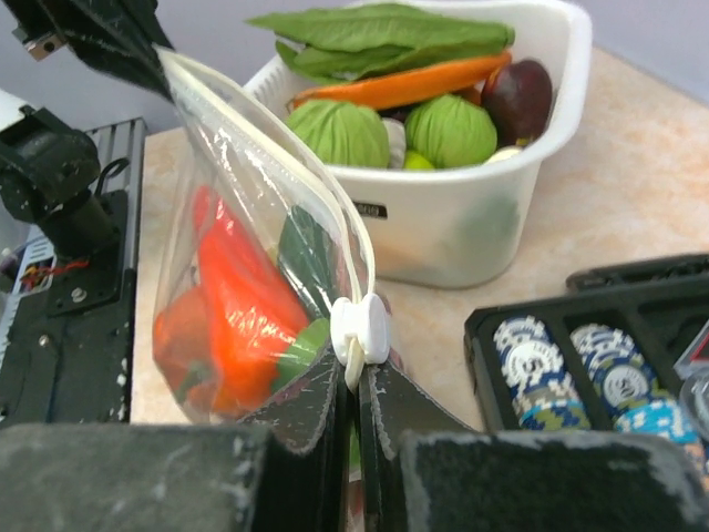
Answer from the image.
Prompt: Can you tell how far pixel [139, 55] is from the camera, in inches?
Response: 9.8 in

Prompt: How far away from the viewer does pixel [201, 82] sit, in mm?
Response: 226 mm

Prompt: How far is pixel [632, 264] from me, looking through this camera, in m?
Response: 0.406 m

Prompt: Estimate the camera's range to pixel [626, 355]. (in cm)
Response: 30.4 cm

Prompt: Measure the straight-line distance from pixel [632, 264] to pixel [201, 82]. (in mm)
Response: 370 mm

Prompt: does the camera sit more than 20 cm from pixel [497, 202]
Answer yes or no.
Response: yes

